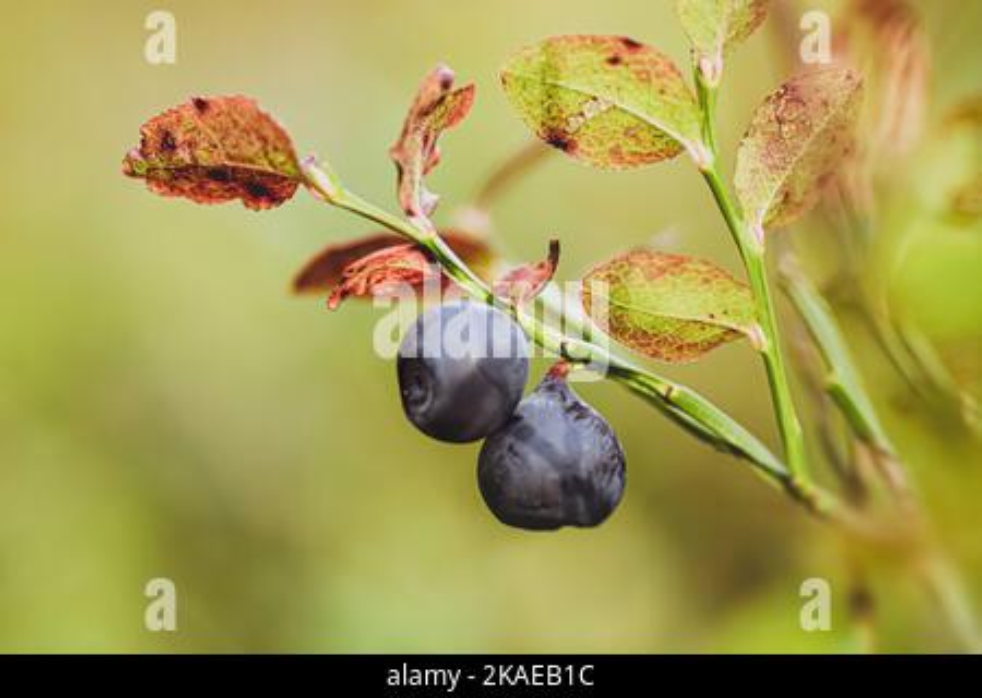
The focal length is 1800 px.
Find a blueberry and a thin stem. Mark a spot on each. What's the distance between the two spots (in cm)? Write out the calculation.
Blueberry: pixel (553, 463), depth ~ 11.3 cm
Thin stem: pixel (762, 302), depth ~ 10.7 cm
Difference in the image plane ~ 1.6 cm
Depth difference = 11.3 - 10.7 = 0.6 cm
Distance = sqrt(difference in the image plane**2 + depth difference**2) = sqrt(1.6**2 + 0.6**2) = 1.7 cm
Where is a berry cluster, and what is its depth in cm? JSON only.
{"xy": [516, 430], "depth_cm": 11.4}
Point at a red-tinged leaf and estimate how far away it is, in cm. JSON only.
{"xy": [369, 245], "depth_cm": 12.1}
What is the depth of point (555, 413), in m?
0.114
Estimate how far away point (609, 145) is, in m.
0.109
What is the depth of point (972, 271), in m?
0.135
